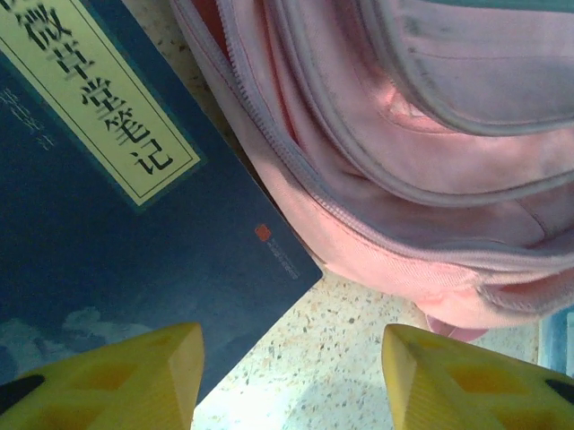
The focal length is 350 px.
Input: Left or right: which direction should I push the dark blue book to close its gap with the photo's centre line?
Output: right
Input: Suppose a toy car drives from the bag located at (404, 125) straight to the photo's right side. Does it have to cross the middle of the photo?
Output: no
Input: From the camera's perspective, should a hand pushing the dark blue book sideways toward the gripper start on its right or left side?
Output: left
